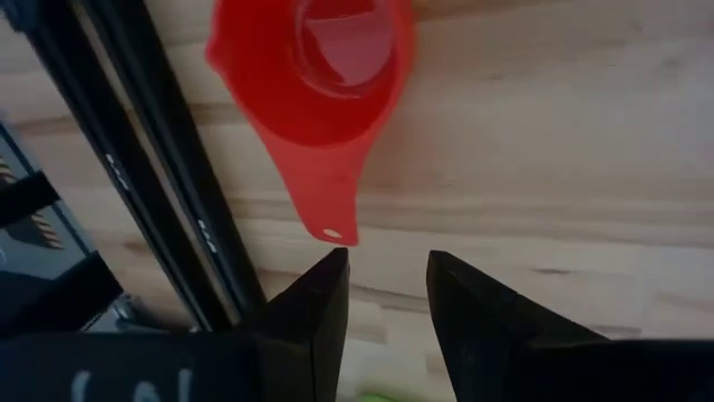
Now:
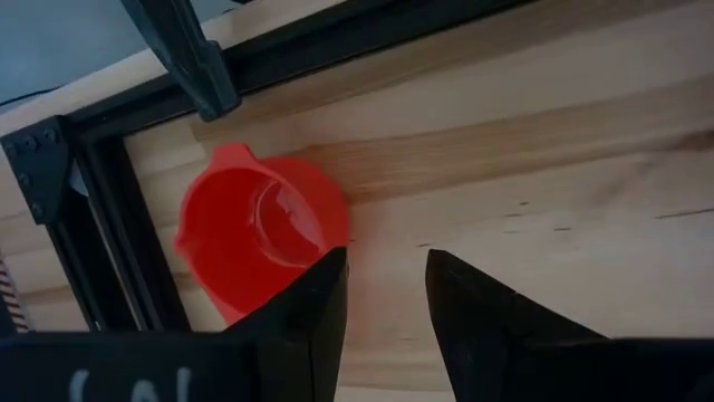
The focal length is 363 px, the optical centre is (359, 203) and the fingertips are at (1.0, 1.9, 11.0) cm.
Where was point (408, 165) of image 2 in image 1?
out of view
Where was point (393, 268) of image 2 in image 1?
[450, 106]
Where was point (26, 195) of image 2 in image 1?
out of view
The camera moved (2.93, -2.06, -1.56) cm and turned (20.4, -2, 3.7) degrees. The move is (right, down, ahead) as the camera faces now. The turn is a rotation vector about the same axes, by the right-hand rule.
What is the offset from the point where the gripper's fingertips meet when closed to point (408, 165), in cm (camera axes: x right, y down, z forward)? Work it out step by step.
Match in image 1: out of view, so can't triangulate
Depth by eye: about 17.0 cm
Right of the camera = (x - centre x) * depth / focal length = (408 - 359) * 17.0 / 363 = 2.3 cm
Down from the camera = (y - centre y) * depth / focal length = (165 - 203) * 17.0 / 363 = -1.8 cm
Offset = (right, down, depth) - fingertips = (2.3, -1.8, 17.0) - (1.0, 1.9, 11.0) = (1.3, -3.7, 6.0) cm
Would closing now pinch that exact spot? no
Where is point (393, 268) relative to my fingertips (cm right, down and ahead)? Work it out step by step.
Match in image 1: (450, 106)
Lens distortion: small
Without the rotation = (450, 106) rotated by (-20.4, 2, -3.7) degrees = (458, 231)
Shift in x = 458 - 393 = 65 px
Pixels from centre = 458 - 359 = 99 px
Depth = (focal length * move right - pixels from centre * move ahead) / shift = (363 * 2.93 - 99 * (-1.56)) / 65 = (1063.59 - (-154.44)) / 65 = 1218.03 / 65 = 18.7 cm
Right of the camera = (x - centre x) * depth / focal length = (393 - 359) * 18.7 / 363 = 1.8 cm
Down from the camera = (y - centre y) * depth / focal length = (268 - 203) * 18.7 / 363 = 3.3 cm
Offset = (right, down, depth) - fingertips = (1.8, 3.3, 18.7) - (1.0, 1.9, 11.0) = (0.8, 1.4, 7.7) cm
Would closing now pinch that exact spot? no
